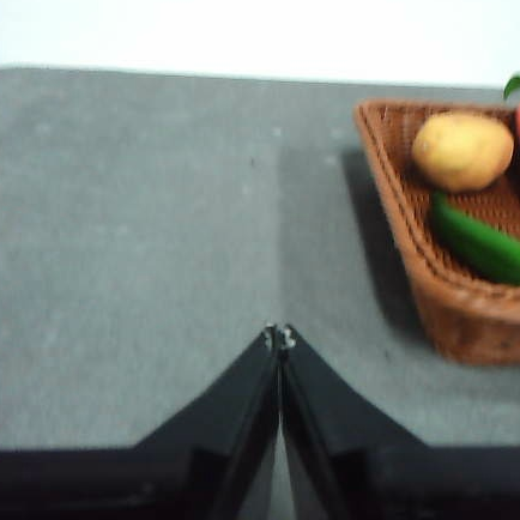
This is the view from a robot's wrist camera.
Q: For moving the brown wicker basket at (493, 310) to the tan potato, state the direction in the image: up or down. Format: JSON
A: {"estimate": "up"}
Q: Seen from the camera, does the brown wicker basket at (493, 310) have to move closer or farther to get over to the tan potato? Format: JSON
A: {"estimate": "farther"}
Q: Horizontally speaking, does the tan potato need to move left or right to be in the middle of the image? Format: JSON
A: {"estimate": "left"}
